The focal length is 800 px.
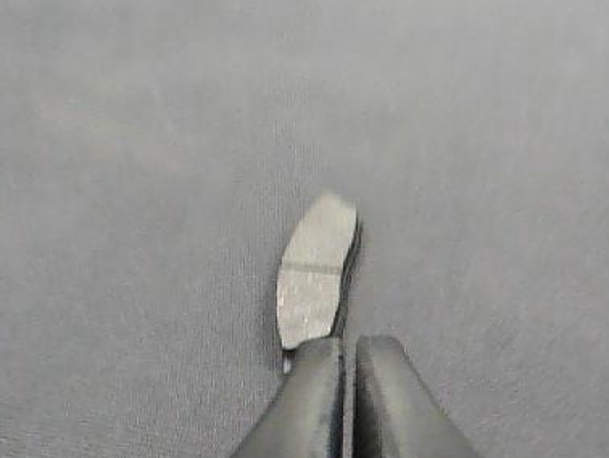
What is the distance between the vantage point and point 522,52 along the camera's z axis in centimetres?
53.9

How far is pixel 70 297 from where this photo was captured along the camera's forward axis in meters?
0.435

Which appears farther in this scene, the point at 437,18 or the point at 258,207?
the point at 437,18

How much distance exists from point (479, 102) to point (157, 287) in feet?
0.772

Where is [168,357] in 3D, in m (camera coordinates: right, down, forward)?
(-0.067, 0.063, 0.402)

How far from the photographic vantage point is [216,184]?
482 mm

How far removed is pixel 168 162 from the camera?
0.499 meters

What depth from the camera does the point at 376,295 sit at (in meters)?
0.412

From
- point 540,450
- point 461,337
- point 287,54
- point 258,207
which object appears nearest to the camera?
point 540,450

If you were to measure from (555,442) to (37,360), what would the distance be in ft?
0.825

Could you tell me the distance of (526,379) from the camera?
0.371 m

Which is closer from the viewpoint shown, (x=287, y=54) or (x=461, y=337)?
(x=461, y=337)

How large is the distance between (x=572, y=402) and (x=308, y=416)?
0.300 meters

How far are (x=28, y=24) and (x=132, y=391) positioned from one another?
0.356m

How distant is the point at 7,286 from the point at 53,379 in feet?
0.237

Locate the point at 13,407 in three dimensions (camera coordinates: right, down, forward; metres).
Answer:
(-0.138, 0.084, 0.393)

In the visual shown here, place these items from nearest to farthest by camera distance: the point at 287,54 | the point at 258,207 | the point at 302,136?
the point at 258,207
the point at 302,136
the point at 287,54

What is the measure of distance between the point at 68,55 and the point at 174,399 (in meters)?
0.311

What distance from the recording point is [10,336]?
0.422 m

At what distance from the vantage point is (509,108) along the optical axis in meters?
0.500

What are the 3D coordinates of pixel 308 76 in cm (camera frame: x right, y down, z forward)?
(0.3, -10.5, 54.5)

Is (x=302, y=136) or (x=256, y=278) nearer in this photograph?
(x=256, y=278)

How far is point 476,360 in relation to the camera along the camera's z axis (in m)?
0.381
